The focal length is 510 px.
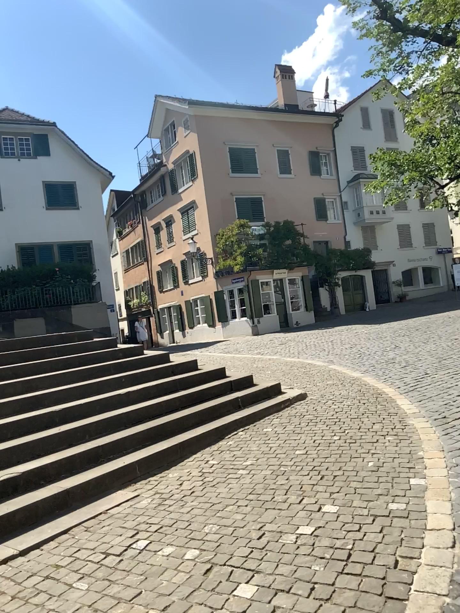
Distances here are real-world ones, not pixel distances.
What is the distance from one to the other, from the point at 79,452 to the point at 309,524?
2.31 m

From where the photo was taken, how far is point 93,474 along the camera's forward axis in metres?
4.26

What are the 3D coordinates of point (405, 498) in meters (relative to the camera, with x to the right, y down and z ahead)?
(1.11, 1.23, 3.26)

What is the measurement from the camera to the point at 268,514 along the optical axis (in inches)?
128

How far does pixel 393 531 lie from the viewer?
9.34ft

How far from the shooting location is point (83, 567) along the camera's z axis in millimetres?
2867

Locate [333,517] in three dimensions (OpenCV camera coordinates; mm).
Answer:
(623, 1298, 3119)

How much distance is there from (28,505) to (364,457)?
8.51ft

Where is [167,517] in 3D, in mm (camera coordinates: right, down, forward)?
(-420, 1411, 3391)

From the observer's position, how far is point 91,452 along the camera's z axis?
456 cm

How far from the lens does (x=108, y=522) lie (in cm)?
345

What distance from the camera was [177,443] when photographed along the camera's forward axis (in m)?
4.96

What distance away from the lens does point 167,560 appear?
9.26 feet

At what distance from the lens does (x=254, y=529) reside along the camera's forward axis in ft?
10.1
